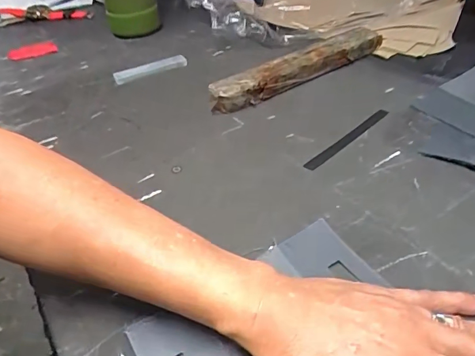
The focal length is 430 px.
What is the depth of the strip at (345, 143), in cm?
46.7
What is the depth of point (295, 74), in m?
0.558
